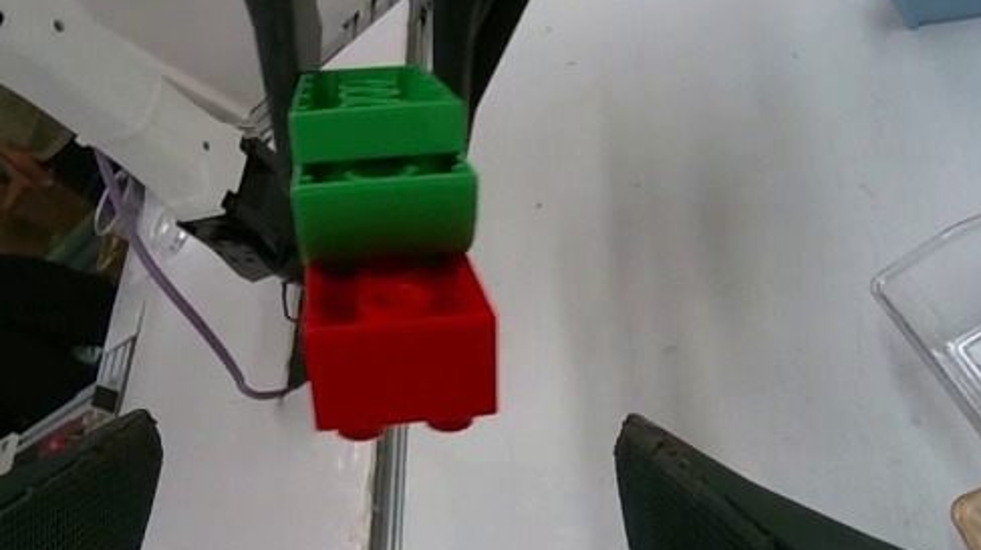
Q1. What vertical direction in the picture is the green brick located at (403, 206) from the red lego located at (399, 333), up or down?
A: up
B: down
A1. A: up

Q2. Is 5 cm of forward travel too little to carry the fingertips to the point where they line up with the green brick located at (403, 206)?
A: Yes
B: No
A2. B: No

